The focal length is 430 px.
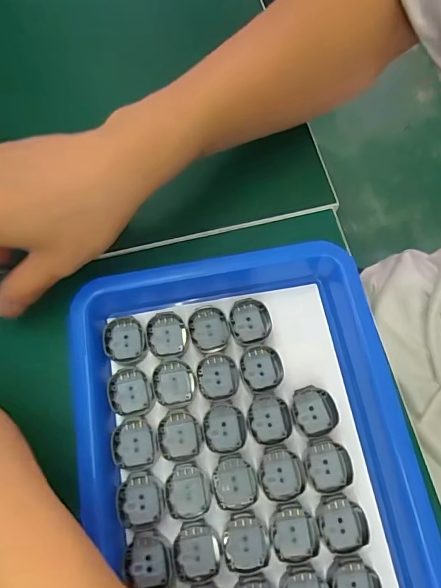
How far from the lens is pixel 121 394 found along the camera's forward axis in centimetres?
25.4

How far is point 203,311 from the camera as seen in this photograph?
0.883 feet

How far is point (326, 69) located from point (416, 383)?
0.770 feet

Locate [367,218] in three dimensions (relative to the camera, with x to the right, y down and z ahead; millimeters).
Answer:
(415, -212, 1216)

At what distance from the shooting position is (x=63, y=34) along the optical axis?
471 mm

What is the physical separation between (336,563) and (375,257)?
94.3cm

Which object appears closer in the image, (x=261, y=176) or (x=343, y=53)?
(x=343, y=53)

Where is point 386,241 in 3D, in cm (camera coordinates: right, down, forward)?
(42.0, -13.3, 108.7)

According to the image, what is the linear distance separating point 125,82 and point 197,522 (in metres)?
0.51

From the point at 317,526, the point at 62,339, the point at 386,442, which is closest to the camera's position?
the point at 317,526

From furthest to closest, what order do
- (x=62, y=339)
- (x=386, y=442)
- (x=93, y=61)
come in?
1. (x=93, y=61)
2. (x=62, y=339)
3. (x=386, y=442)

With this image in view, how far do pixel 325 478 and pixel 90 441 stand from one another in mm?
135

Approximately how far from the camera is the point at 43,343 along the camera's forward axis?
287 mm

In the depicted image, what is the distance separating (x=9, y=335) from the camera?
280mm

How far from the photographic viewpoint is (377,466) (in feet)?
0.83

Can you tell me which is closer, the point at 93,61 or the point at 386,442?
the point at 386,442

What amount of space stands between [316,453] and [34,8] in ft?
1.60

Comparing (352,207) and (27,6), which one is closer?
(27,6)

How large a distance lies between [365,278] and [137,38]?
0.37 meters

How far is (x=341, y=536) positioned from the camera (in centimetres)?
22.7

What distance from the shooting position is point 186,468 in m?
0.24

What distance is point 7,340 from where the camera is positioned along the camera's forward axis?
0.912 ft

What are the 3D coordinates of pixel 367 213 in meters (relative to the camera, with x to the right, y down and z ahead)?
(0.414, -0.225, 1.211)
